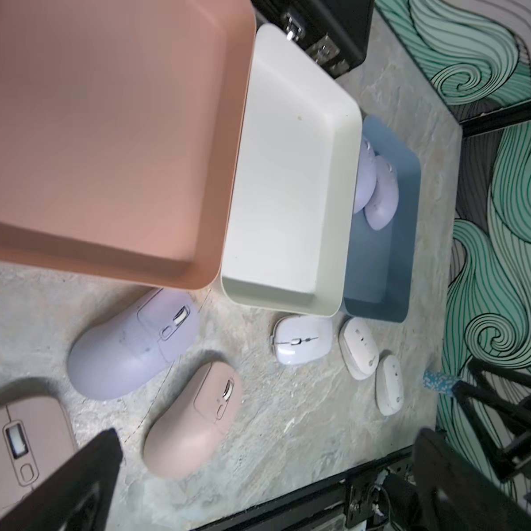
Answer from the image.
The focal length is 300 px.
Getting the fingertips onto the black case at (328,26) requires moving 7 cm to the right, 17 cm up and 35 cm forward.
Measured from the fingertips, the pastel pink oval wireless mouse at (186,434) is 20 cm away.
